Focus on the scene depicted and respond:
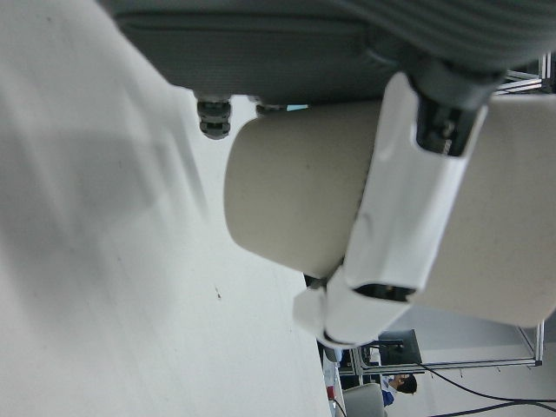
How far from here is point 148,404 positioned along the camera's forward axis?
196 mm

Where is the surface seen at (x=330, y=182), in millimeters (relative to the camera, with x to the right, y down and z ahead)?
(13, -6, 103)

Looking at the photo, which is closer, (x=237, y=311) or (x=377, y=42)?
(x=377, y=42)

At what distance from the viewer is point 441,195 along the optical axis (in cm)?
7.8

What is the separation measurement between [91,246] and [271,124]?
0.10m

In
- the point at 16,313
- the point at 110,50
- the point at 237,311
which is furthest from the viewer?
the point at 237,311

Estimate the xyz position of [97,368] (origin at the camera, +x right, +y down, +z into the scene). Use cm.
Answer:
(-7.5, 6.7, 16.5)

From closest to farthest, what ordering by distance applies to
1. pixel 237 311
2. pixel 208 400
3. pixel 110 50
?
pixel 110 50
pixel 208 400
pixel 237 311

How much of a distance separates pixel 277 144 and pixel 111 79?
5.27 inches

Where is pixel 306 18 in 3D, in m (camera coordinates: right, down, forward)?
(0.005, -0.033, 0.071)

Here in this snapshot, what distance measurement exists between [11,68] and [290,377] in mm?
436

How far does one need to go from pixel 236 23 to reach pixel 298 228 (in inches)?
2.17

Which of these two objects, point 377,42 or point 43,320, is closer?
point 377,42

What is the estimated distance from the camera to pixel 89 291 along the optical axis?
0.17m

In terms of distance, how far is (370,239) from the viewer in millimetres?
85

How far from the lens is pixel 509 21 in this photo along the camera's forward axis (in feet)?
0.19

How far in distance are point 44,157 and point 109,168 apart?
0.04 metres

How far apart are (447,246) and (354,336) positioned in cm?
3.3

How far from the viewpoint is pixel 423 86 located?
0.239 ft

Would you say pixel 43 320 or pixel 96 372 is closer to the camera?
pixel 43 320

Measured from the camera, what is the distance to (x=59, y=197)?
157 mm

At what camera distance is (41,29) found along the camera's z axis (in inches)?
6.33

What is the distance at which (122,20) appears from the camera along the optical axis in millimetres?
75
